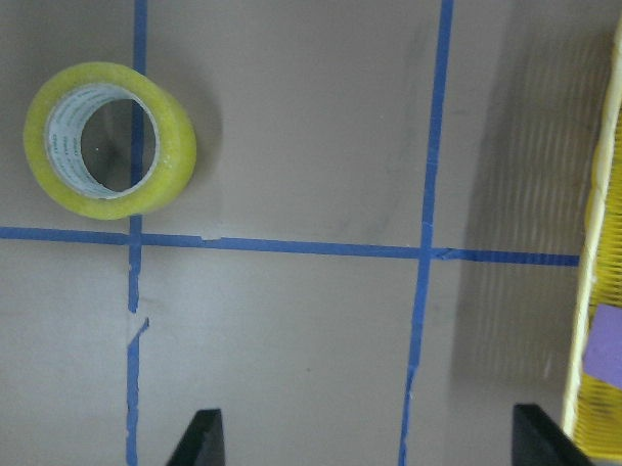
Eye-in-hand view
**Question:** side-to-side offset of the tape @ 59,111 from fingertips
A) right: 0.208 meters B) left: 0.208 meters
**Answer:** B) left: 0.208 meters

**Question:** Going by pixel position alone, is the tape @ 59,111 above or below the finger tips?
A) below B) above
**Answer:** B) above

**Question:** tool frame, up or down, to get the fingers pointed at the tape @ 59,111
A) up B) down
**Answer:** A) up

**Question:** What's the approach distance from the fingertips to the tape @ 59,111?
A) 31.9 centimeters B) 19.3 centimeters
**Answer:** B) 19.3 centimeters

